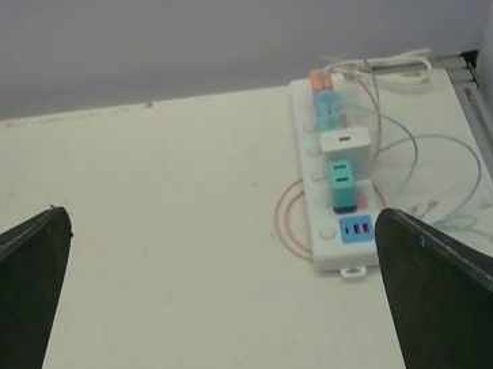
Prompt: Determine the left-right offset of the white power strip from the fingertips.
Response: right: 125 mm

Prompt: How far should I advance the hand so its fingertips are level with the white power strip?
Response: about 207 mm

